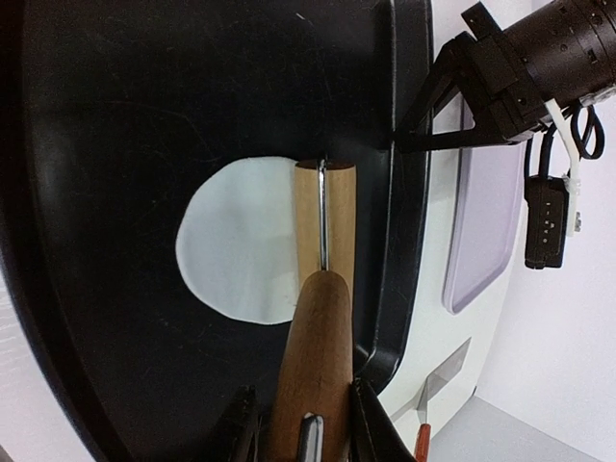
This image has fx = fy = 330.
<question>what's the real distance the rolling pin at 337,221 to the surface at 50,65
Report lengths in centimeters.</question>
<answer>The distance is about 14.1 centimeters.</answer>
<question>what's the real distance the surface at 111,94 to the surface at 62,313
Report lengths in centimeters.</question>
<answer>The distance is about 9.4 centimeters.</answer>
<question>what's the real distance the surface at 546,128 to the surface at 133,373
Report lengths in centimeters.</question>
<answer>The distance is about 25.5 centimeters.</answer>
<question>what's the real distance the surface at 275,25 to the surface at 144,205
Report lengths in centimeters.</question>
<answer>The distance is about 10.7 centimeters.</answer>
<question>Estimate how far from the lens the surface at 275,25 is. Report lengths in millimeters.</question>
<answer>Around 143 millimeters.</answer>
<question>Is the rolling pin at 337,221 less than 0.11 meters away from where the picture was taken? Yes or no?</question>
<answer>No.</answer>
